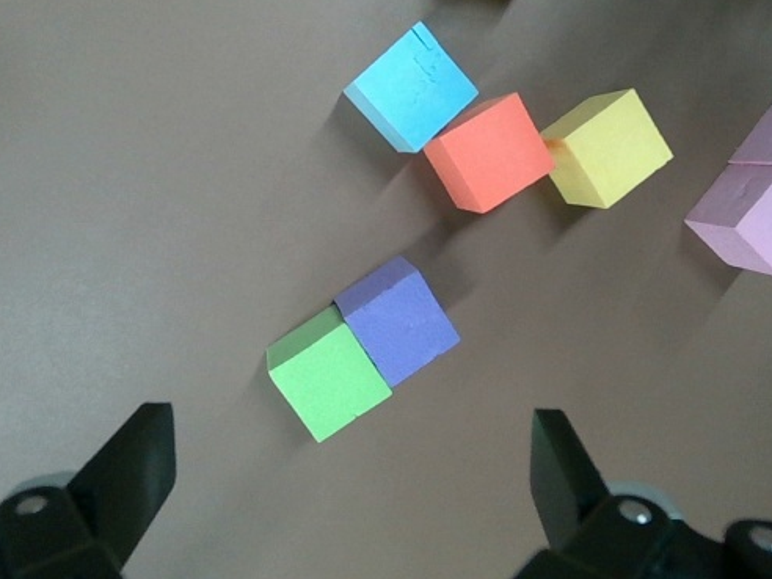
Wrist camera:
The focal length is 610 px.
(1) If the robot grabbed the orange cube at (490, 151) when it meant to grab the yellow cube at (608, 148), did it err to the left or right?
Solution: left
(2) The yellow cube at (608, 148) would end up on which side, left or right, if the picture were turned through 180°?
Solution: left
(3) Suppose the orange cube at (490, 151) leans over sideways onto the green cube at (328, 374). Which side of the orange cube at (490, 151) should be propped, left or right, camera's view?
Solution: left
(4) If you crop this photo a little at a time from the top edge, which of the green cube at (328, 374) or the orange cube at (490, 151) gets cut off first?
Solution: the orange cube
